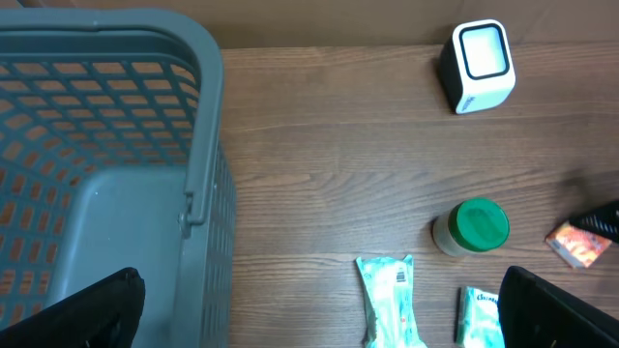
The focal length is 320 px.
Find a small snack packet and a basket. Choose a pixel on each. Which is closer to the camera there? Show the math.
Small snack packet: at (385, 271), depth ≈ 42.6 cm
Basket: at (119, 192), depth ≈ 47.8 cm
Compare the depths: 42.6 < 47.8
Closer: small snack packet
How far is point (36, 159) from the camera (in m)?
0.388
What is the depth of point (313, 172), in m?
0.499
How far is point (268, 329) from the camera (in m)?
0.421
